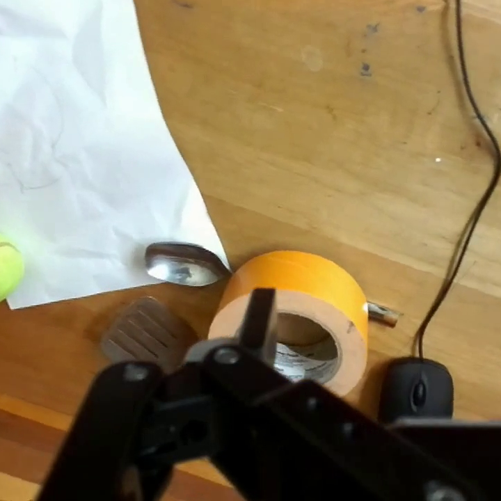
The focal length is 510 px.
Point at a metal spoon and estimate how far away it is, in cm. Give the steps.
Location: (179, 263)
Edge pixels: (144, 260), (228, 269)
Size in pixels = sqrt((228 - 144)^2 + (269 - 260)^2) = 84 px
Physical size: about 6.5 cm
Depth = focal length * physical size / size in pixels = 510 * 6.5 / 84 = 39.5 cm
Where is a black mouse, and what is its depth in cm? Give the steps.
Location: (417, 385)
Edge pixels: (381, 390), (453, 390)
Size in pixels = 453 - 381 = 72 px
Physical size: about 5.8 cm
Depth = focal length * physical size / size in pixels = 510 * 5.8 / 72 = 41.1 cm
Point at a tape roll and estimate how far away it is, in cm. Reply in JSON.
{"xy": [321, 301], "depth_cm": 34.5}
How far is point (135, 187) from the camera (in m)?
0.391
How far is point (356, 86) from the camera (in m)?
0.346
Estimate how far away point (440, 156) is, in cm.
35.8
